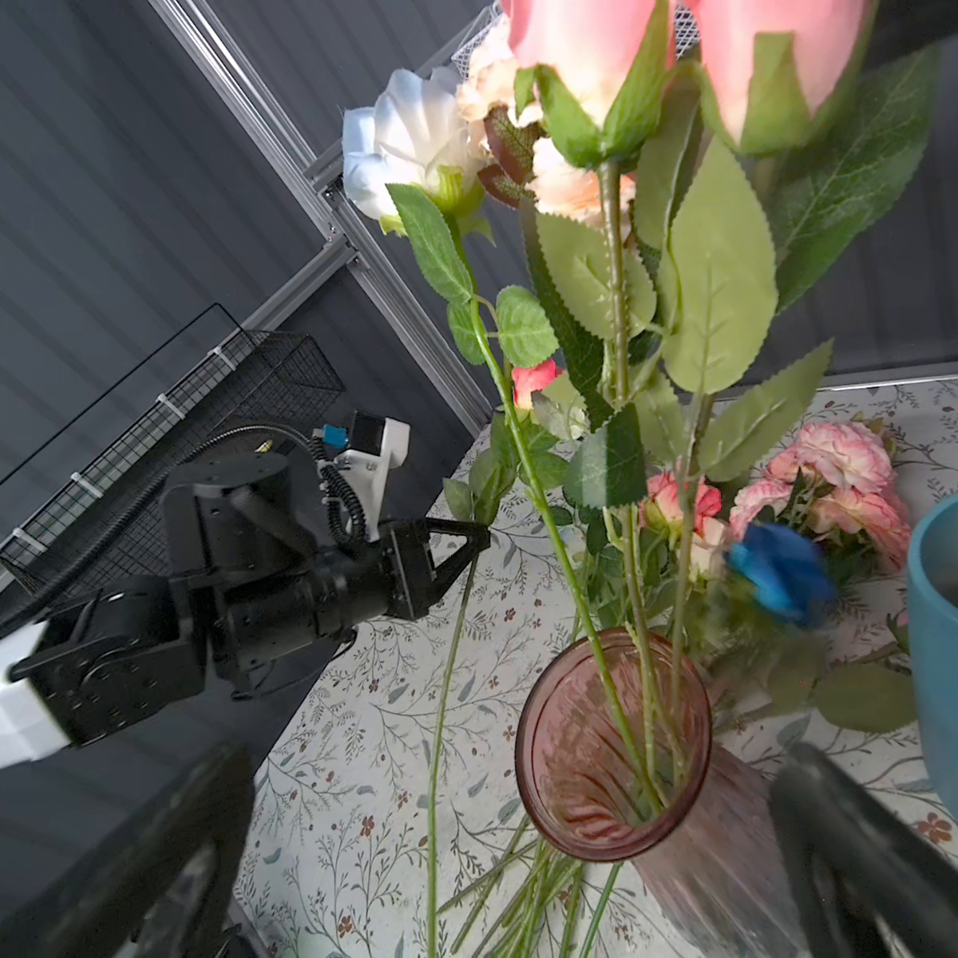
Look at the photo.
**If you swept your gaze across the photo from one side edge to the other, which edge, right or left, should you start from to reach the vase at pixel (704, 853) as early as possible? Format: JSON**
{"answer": "right"}

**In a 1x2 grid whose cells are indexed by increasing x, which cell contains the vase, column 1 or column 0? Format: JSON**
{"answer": "column 1"}

